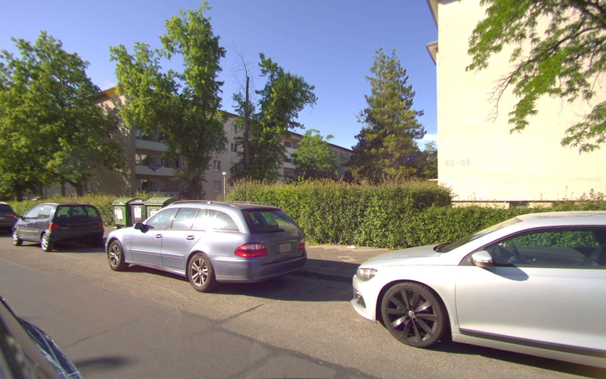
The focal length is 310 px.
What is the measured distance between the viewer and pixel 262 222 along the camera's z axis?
506 cm

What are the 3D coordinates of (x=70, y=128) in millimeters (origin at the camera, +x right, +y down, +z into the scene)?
(-23972, -6174, 33149)

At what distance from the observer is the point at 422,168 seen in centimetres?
2897

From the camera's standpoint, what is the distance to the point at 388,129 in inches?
1054

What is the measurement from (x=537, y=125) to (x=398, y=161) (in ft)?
49.1

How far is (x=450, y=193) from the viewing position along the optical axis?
38.6 ft

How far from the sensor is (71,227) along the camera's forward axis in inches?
381

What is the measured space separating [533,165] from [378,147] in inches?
531

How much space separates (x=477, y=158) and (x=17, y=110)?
33972 millimetres

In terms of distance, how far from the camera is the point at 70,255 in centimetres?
911

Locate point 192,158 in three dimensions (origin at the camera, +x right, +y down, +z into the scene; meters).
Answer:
(-9.81, -2.68, 29.28)

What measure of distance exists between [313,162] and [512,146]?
83.5 feet

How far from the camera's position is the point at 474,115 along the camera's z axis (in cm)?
1613

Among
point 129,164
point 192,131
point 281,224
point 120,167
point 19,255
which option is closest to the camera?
point 281,224

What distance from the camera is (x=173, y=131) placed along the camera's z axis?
2807 centimetres

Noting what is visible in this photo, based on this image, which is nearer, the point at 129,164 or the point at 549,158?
the point at 549,158

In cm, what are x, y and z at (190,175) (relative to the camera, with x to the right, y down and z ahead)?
(-962, -109, 2806)

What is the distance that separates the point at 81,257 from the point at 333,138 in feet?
109

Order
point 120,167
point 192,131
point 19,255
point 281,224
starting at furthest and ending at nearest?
point 120,167, point 192,131, point 19,255, point 281,224

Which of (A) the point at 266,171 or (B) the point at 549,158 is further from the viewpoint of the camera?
(A) the point at 266,171

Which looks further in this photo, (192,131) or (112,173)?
(112,173)

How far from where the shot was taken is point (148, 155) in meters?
36.9

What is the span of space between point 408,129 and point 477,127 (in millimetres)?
11569
